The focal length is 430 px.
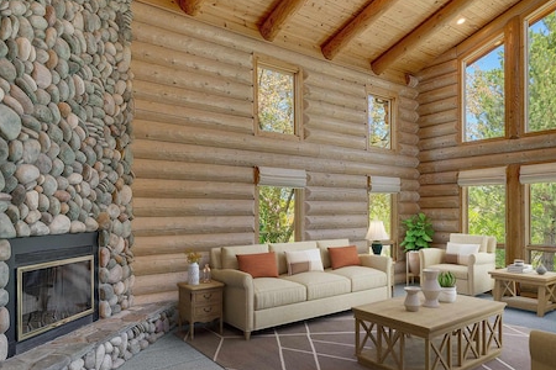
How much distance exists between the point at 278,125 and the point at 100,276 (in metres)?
3.41

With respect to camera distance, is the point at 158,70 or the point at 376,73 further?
the point at 376,73

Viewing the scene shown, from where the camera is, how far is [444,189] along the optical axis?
8.01 meters

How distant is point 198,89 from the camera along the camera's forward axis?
18.6 ft

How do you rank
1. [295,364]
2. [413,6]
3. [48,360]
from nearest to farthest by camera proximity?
[48,360]
[295,364]
[413,6]

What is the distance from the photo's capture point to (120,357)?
4.16 metres

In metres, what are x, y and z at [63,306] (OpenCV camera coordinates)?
(-1.95, 1.11, 4.07)

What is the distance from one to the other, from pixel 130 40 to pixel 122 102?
777 millimetres

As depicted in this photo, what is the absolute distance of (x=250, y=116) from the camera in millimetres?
6170

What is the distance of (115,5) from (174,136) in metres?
1.60

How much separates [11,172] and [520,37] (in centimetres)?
742

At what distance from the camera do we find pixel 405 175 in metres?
8.24

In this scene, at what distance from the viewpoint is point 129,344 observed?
4.34 m

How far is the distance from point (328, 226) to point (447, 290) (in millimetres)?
2997

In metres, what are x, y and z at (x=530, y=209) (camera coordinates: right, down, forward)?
(4.17, 0.40, 6.82)

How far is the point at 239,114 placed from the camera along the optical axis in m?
6.05

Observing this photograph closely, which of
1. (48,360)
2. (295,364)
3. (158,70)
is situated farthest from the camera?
(158,70)

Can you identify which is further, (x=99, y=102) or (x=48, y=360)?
(x=99, y=102)

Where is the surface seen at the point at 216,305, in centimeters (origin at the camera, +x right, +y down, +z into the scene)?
(-69, 137, 498)

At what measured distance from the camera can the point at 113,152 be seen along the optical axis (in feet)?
15.3

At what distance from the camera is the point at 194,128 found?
5.64m

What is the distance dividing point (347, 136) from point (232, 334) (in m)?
3.91

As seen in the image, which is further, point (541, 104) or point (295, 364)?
point (541, 104)
